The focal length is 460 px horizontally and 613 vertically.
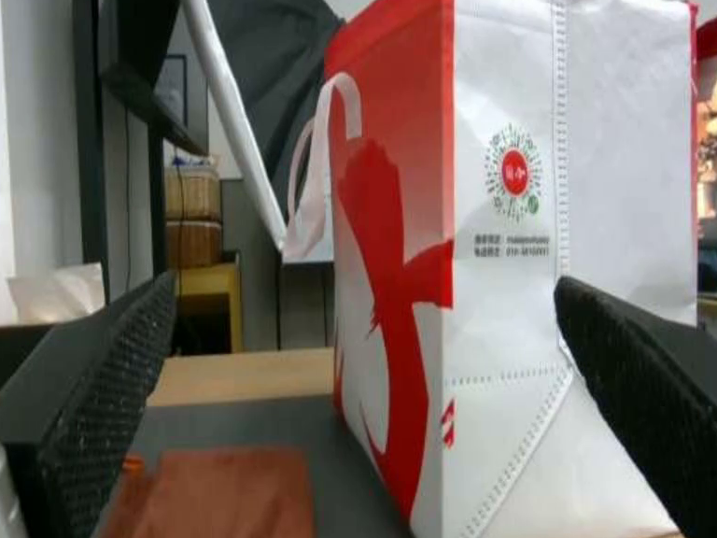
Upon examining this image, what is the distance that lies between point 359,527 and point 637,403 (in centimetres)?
27.5

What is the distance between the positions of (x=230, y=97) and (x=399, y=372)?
29.88 inches

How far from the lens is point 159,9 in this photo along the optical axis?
1.05 meters

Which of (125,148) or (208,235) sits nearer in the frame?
(125,148)

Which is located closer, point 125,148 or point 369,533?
point 369,533

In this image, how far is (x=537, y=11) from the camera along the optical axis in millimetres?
290

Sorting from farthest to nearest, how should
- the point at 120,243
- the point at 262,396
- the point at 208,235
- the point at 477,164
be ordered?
the point at 208,235
the point at 120,243
the point at 262,396
the point at 477,164

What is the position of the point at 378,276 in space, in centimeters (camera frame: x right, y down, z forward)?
(1.4, 0.4, 34.4)

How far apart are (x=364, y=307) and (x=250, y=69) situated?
2.530 feet

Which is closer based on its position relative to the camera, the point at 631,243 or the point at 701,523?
the point at 701,523

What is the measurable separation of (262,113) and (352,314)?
707 mm

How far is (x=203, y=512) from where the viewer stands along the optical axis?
31.6cm

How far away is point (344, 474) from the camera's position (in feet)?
1.35

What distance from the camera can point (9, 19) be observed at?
794mm

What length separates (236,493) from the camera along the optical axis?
13.49 inches

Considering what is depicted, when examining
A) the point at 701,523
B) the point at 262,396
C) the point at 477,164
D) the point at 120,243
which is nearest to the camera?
the point at 701,523

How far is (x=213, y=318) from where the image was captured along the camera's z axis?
2.51m

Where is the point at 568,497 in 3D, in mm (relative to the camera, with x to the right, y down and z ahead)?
(133, 110, 300)

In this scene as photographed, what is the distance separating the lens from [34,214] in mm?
850

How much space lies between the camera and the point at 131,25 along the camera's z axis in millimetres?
843

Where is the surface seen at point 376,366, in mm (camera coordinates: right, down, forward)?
(13, 57, 356)

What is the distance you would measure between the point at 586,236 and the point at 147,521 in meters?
0.33

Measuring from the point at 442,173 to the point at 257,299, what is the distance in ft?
8.81
